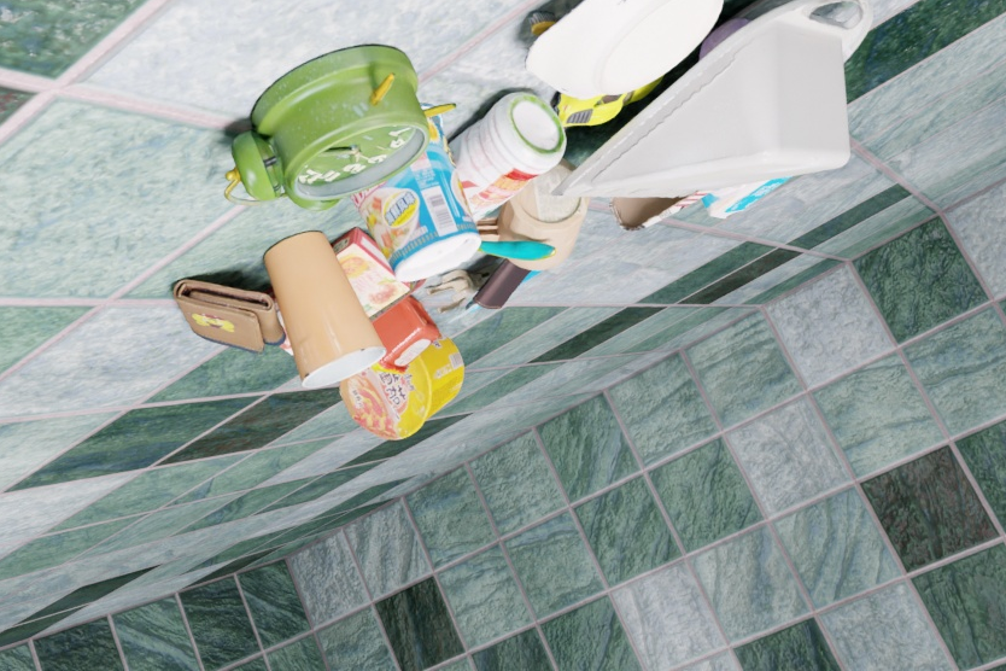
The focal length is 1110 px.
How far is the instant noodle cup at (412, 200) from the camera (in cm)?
84.1
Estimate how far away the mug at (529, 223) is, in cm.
107.8
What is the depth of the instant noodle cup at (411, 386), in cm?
142.1
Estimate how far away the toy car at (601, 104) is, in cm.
93.9
